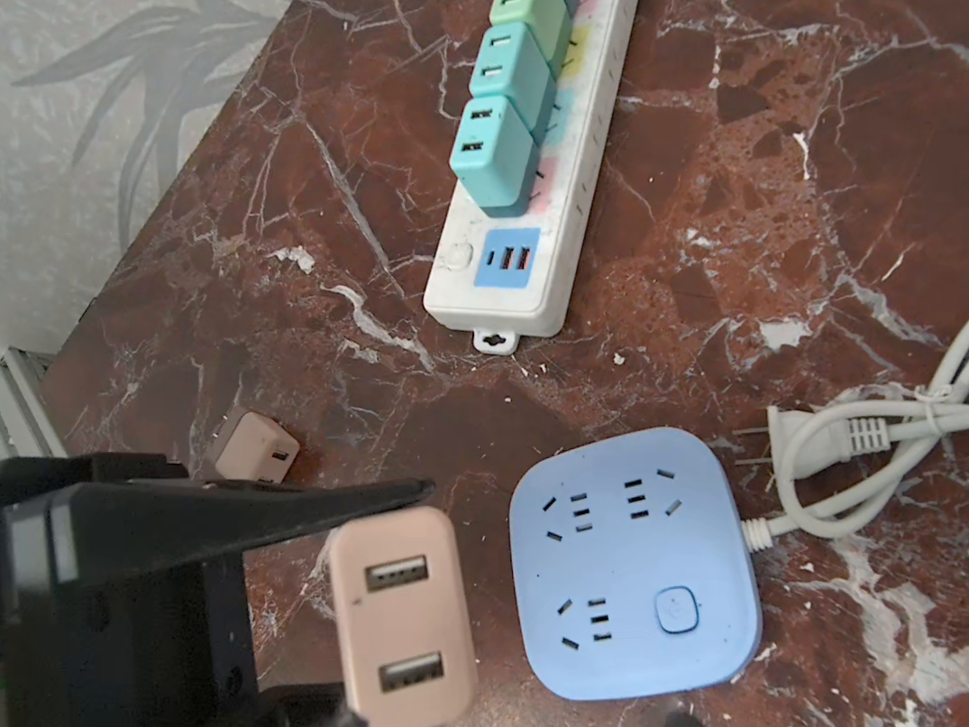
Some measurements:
Judged by actual dimensions rather than image size, the smaller of the blue socket cube at pixel column 636, row 568 and the pink charger is the pink charger.
To place the pink charger at the blue socket cube at pixel column 636, row 568, the robot would have to move it horizontally to the right in the image.
toward the pink charger, the camera-relative depth direction for the blue socket cube at pixel column 636, row 568: closer
